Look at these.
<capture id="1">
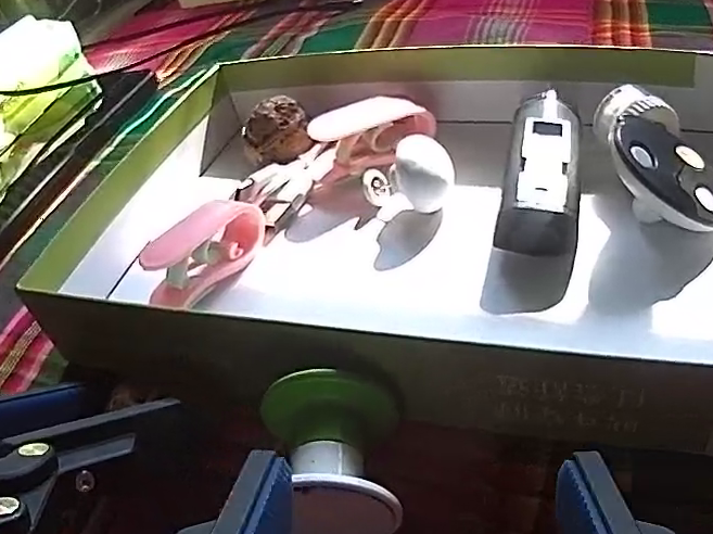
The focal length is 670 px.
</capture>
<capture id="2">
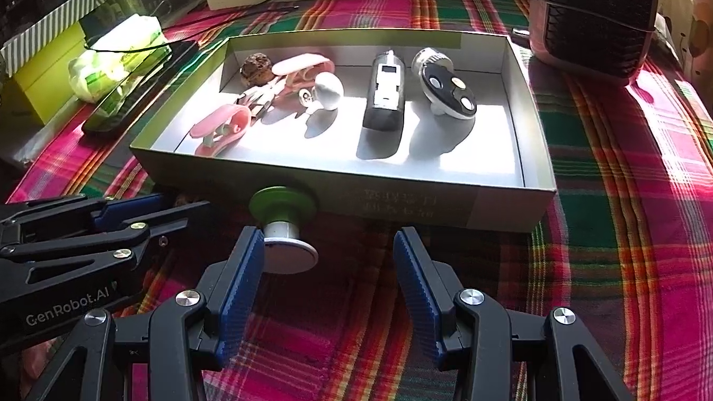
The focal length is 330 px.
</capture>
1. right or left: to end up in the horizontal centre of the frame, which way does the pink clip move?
right
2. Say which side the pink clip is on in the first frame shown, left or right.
left
